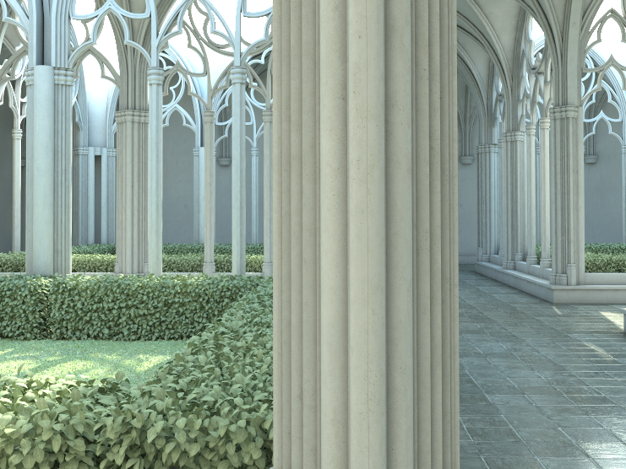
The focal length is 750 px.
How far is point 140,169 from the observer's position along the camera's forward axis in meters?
16.0

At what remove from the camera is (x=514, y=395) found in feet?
24.7

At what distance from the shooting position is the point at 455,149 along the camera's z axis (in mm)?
2833

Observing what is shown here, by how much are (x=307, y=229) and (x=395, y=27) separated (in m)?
0.79

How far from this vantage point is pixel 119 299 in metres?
10.5

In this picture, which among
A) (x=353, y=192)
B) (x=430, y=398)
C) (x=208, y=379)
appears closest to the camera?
(x=353, y=192)

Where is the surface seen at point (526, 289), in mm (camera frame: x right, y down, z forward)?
(5005, 1290, 17665)

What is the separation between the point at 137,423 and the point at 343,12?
1.95m

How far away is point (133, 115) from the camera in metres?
15.8

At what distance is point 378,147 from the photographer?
2.56 m

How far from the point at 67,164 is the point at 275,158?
934cm

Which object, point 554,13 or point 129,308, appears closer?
point 129,308

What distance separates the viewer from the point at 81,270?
1648 cm

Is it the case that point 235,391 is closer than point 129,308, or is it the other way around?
point 235,391

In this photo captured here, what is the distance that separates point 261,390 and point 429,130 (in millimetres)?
1834

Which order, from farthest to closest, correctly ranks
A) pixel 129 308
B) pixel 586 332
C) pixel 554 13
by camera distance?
pixel 554 13 > pixel 586 332 > pixel 129 308

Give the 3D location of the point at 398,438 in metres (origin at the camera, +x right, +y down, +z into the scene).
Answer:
(0.30, 0.71, 2.66)

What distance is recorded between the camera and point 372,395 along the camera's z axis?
257cm

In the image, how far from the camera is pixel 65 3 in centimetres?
1127

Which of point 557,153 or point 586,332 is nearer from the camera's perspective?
point 586,332

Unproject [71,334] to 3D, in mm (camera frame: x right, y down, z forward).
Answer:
(-3331, 1377, 10368)

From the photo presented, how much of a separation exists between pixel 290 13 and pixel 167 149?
87.3 ft

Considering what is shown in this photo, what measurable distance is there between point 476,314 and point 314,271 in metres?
11.4
